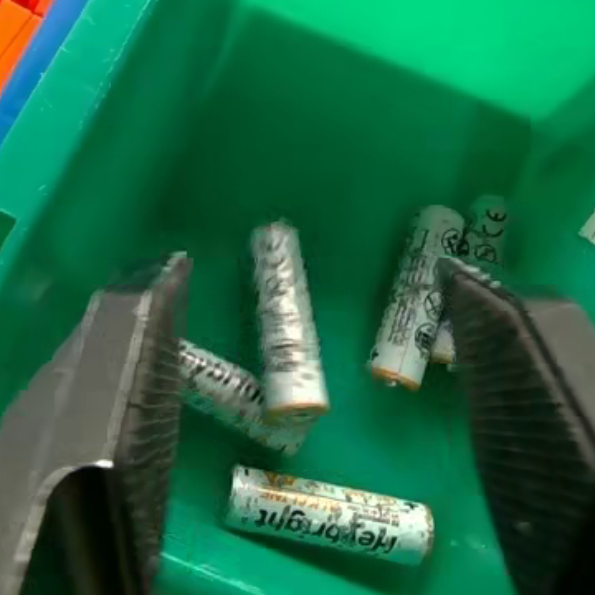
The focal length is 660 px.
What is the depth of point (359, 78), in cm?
20.7
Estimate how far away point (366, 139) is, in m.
0.201
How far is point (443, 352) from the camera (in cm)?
17.3
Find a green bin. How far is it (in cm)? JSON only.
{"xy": [336, 33], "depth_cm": 20.9}
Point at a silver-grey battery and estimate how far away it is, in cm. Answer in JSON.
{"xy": [223, 389], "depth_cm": 16.0}
